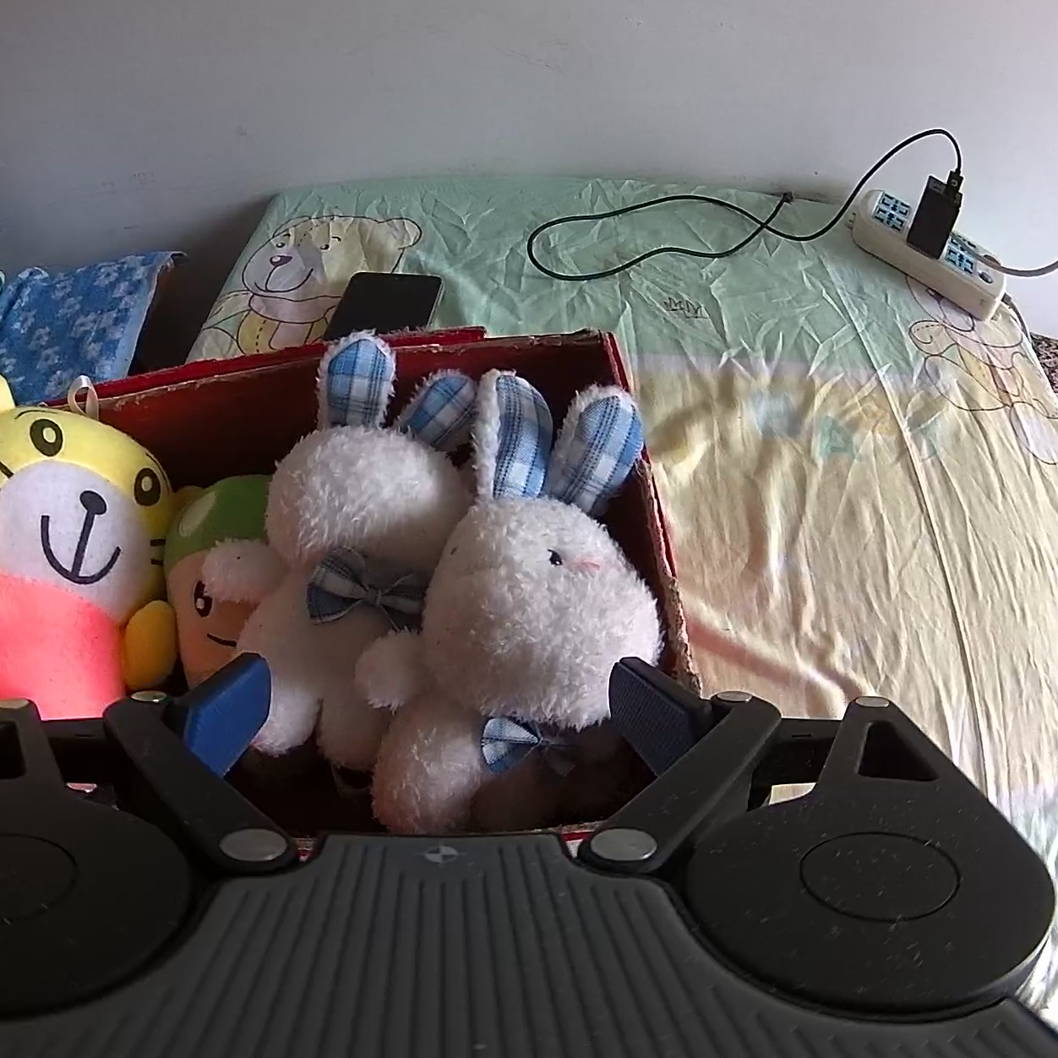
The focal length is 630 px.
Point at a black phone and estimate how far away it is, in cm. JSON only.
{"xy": [386, 302], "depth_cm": 44.0}
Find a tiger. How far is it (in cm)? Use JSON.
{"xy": [44, 535], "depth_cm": 20.2}
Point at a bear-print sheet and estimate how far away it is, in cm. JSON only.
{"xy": [821, 467], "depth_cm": 34.8}
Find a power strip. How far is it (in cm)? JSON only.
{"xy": [955, 280], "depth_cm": 40.2}
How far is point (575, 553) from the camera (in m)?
0.179
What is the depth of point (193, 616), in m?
0.232
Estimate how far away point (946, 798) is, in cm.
5.2
